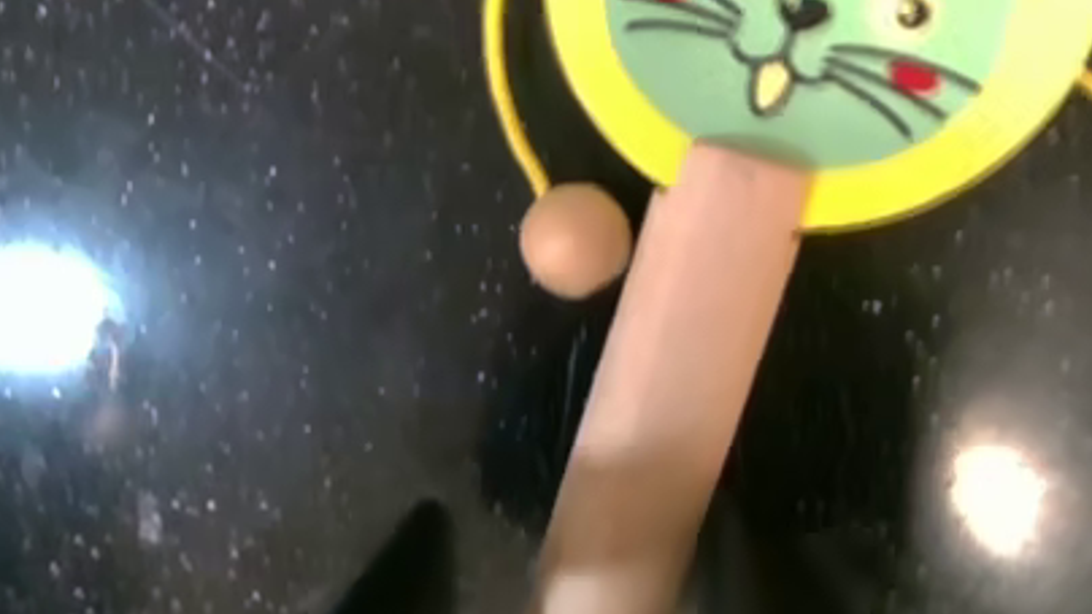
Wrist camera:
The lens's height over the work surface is 9.4 cm.
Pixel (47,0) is 0.0 cm above the work surface.
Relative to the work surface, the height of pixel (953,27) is 1.8 cm.
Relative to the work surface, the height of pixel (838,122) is 1.7 cm.
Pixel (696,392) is 1.8 cm above the work surface.
